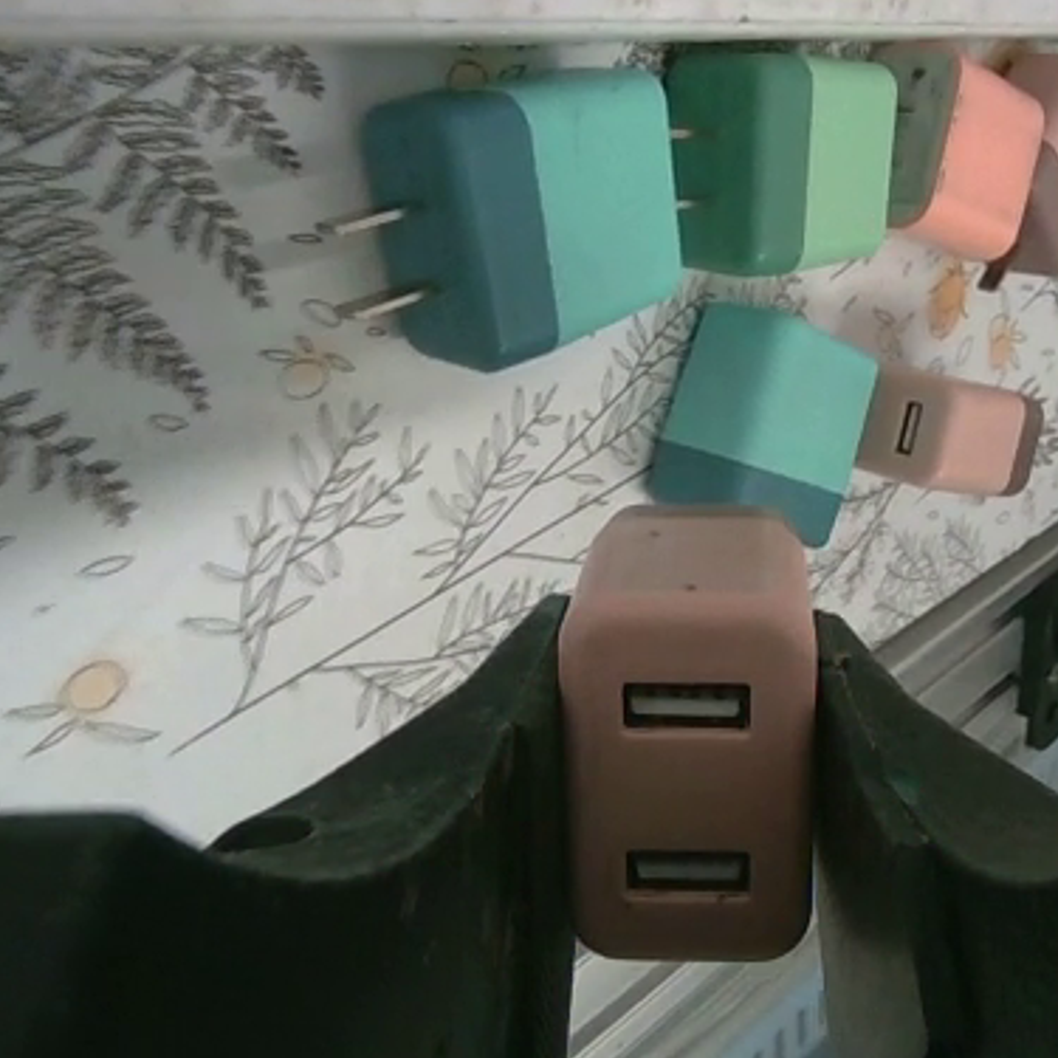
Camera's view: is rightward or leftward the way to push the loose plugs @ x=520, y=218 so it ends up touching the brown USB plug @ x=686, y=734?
rightward
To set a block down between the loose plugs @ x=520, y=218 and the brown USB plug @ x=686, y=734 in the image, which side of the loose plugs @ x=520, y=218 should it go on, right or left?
right
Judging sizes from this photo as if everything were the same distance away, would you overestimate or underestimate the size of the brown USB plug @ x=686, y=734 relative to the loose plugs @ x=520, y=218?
overestimate
